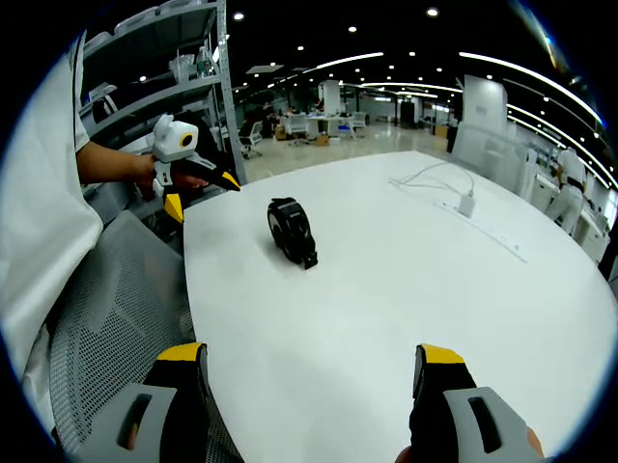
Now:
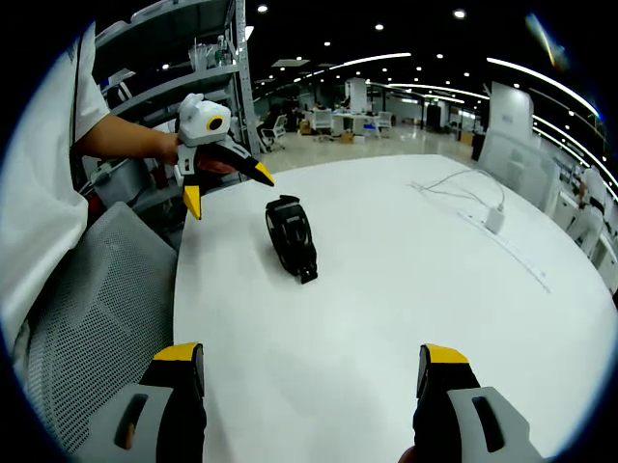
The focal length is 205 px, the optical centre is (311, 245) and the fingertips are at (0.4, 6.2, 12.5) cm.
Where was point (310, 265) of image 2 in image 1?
[311, 253]
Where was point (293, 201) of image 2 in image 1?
[290, 200]
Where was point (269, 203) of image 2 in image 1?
[271, 203]
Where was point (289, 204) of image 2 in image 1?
[288, 203]
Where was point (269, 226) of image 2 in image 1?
[272, 223]
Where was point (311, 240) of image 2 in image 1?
[310, 233]
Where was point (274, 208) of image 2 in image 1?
[277, 207]
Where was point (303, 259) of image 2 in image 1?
[305, 249]
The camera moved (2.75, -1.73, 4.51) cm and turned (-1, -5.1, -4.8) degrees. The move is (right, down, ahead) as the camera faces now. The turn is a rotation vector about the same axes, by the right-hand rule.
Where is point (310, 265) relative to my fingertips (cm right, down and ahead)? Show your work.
Match in image 1: (311, 253)
Lens distortion: small
With the camera's turn undone = (311, 253) rotated by (1, 5.1, 4.8) degrees = (329, 250)
Shift in x = 329 - 310 = 19 px
Pixels from centre = 329 - 311 = 18 px
Depth = (focal length * move right - pixels from centre * move ahead) / shift = (205 * 2.75 - 18 * 4.51) / 19 = (563.75 - 81.18) / 19 = 482.57 / 19 = 25.4 cm
Right of the camera = (x - centre x) * depth / focal length = (310 - 311) * 25.4 / 205 = -0.1 cm
Down from the camera = (y - centre y) * depth / focal length = (265 - 245) * 25.4 / 205 = 2.5 cm
Offset = (right, down, depth) - fingertips = (-0.1, 2.5, 25.4) - (0.4, 6.2, 12.5) = (-0.5, -3.7, 12.9) cm
Between the fingers? no
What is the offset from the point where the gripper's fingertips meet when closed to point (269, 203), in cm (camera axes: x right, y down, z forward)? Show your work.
Match in image 1: (271, 203)
Lens distortion: small
With the camera's turn undone = (271, 203) rotated by (1, 5.1, 4.8) degrees = (293, 197)
Shift in x = 293 - 269 = 24 px
Pixels from centre = 293 - 311 = -18 px
Depth = (focal length * move right - pixels from centre * move ahead) / shift = (205 * 2.75 - (-18) * 4.51) / 24 = (563.75 - (-81.18)) / 24 = 644.93 / 24 = 26.9 cm
Right of the camera ~ -5.6 cm
Down from the camera ~ -5.7 cm
Offset = (right, down, depth) - fingertips = (-5.6, -5.7, 26.9) - (0.4, 6.2, 12.5) = (-6.0, -11.9, 14.4) cm
Between the fingers? no
